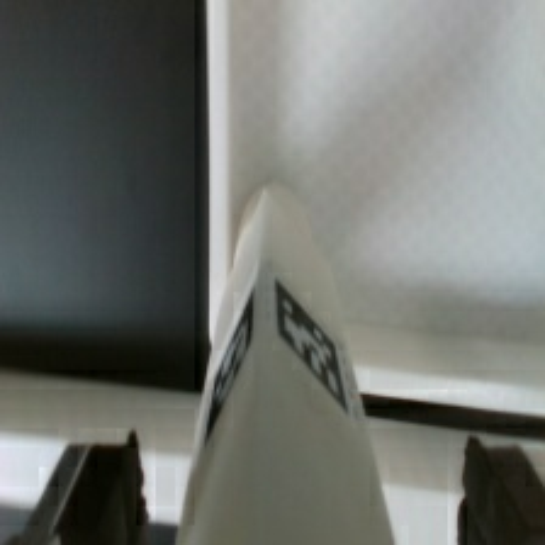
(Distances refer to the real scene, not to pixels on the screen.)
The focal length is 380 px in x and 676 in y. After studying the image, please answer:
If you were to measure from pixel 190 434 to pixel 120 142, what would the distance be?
78 mm

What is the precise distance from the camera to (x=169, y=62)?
6.29 inches

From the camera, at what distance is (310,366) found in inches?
3.38

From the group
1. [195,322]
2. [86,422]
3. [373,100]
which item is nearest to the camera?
[86,422]

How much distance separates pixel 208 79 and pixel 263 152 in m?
0.028

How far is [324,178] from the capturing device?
0.548 ft

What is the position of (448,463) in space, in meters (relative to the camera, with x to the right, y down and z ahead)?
(0.078, 0.050, 0.175)

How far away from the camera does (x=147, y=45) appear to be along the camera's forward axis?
0.158m

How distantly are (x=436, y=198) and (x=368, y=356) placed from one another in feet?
0.162

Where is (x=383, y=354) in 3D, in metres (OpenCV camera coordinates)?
(0.049, 0.022, 0.176)

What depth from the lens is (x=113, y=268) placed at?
0.581ft

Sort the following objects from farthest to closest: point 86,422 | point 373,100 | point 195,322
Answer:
point 195,322 > point 373,100 > point 86,422

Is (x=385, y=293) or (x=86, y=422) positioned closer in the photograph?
(x=86, y=422)

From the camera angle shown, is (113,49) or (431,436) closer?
(113,49)

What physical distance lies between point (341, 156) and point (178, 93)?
0.071m

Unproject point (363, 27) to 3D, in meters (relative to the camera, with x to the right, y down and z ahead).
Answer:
(0.035, -0.055, 0.155)

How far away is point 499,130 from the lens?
6.47 inches

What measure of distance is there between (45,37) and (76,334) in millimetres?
75

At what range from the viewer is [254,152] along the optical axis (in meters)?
0.164

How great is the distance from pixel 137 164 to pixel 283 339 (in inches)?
4.23

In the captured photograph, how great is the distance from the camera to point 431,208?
0.559 feet

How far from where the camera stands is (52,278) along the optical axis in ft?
0.583
